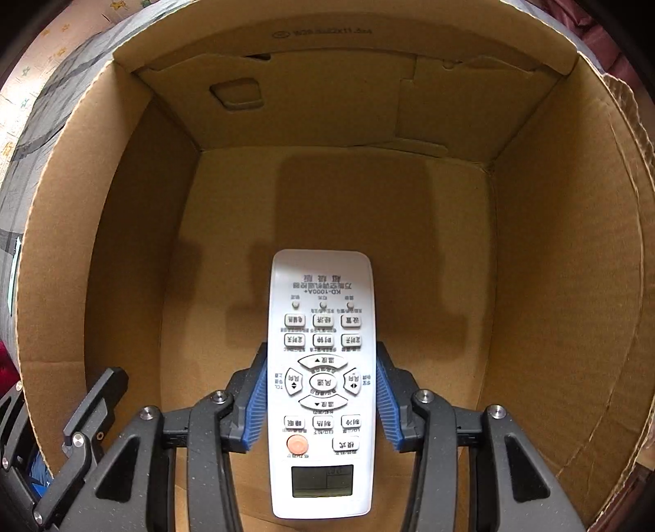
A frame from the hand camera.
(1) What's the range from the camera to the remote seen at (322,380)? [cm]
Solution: About 9.9 centimeters.
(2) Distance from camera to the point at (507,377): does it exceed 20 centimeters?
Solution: No.
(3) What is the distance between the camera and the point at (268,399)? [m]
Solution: About 0.095 meters.
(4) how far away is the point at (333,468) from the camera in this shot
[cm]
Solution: About 8.8 centimeters.
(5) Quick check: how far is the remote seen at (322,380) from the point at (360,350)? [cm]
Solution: About 2.0 centimeters.
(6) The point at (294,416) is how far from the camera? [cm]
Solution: About 9.4 centimeters.
